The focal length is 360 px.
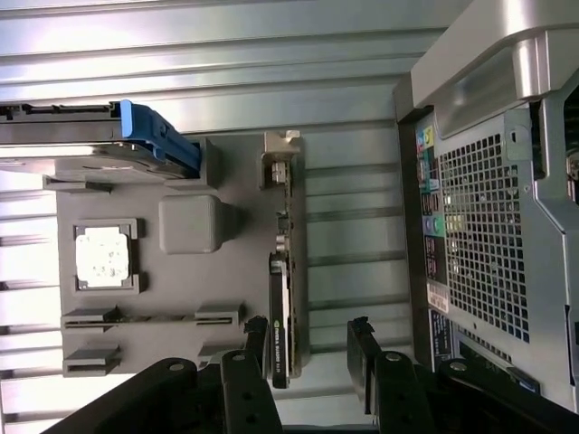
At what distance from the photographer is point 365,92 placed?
31.7 centimetres

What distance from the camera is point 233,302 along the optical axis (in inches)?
12.39

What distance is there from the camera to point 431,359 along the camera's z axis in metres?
0.307

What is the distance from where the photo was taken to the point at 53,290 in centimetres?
31.8

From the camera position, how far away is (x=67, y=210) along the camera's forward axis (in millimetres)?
308

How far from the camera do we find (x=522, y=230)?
0.582ft

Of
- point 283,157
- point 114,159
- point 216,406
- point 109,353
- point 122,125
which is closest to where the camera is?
point 216,406

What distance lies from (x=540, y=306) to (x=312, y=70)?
0.250 m

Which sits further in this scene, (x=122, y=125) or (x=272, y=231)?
(x=272, y=231)

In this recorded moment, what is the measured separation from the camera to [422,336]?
306 millimetres

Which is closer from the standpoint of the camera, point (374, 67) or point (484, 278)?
point (484, 278)

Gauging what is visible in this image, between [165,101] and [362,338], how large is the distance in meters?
0.275

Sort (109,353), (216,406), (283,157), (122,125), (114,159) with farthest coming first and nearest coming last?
1. (109,353)
2. (283,157)
3. (114,159)
4. (122,125)
5. (216,406)

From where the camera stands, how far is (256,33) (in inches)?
12.41

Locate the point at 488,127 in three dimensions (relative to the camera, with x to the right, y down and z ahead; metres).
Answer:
(0.112, -0.053, 0.198)

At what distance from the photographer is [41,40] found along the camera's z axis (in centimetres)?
31.5

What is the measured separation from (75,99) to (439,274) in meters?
0.347

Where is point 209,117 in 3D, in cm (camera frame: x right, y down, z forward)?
(-7.1, -9.3, 31.7)

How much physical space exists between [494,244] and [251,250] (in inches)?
7.41

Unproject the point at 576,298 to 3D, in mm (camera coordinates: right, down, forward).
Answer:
(125, 34, 153)

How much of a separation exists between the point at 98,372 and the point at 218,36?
30.5 cm

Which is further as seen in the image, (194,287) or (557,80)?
(194,287)

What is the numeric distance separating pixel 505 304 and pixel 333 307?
15.0 cm
